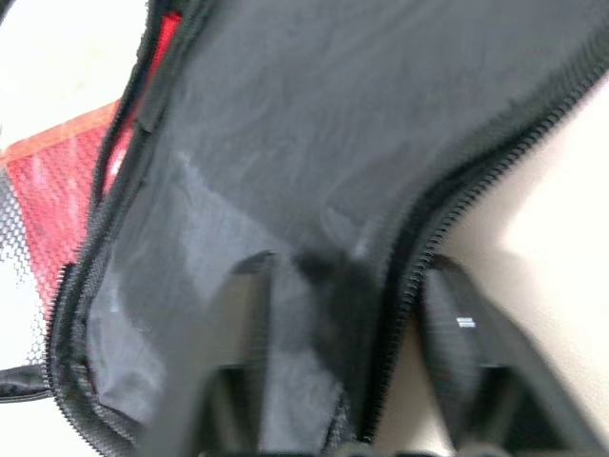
Farther one, the point at (268, 198) or the point at (227, 307)? Answer: point at (268, 198)
Farther one, the point at (247, 441) or the point at (301, 265)? Answer: point at (301, 265)
Farther one, the point at (60, 376) or the point at (235, 405)? Answer: point at (60, 376)
Not the pixel distance, the real one: how far is the point at (247, 441) from the point at (301, 265), in cm? Leave out the unit. Answer: 4.7
